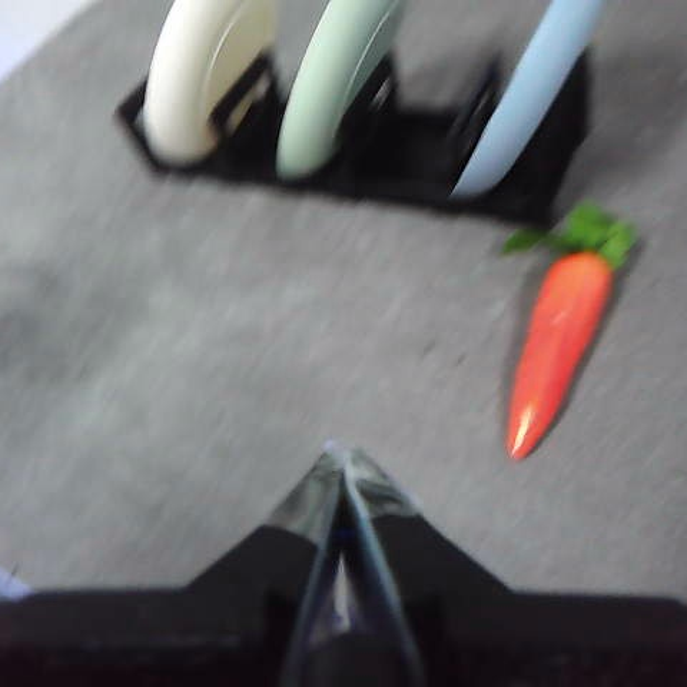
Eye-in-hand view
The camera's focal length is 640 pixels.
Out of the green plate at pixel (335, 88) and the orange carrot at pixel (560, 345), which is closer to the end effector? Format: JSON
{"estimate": "orange carrot"}
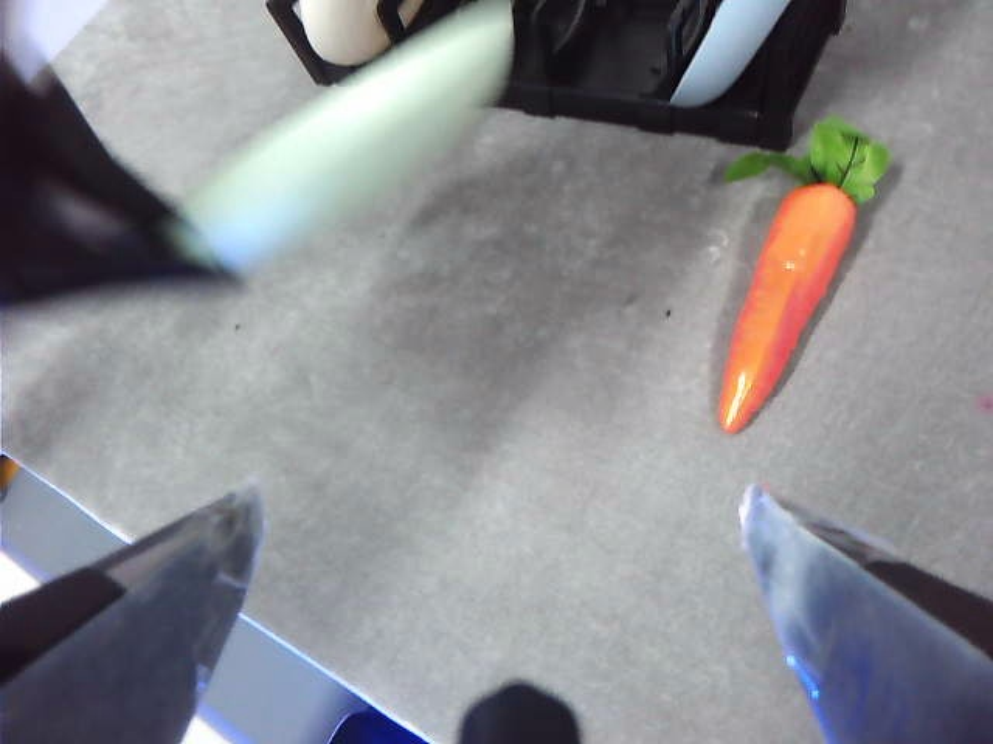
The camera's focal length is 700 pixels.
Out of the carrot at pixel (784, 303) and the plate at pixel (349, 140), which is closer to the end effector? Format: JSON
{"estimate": "plate"}
